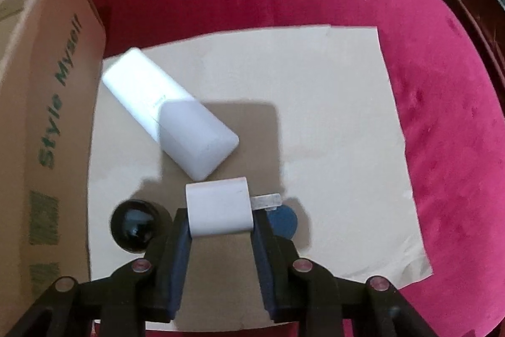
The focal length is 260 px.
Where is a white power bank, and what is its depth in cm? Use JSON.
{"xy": [188, 132], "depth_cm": 18.7}
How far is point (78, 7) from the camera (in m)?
0.172
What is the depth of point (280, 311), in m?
0.063
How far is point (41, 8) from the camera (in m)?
0.122
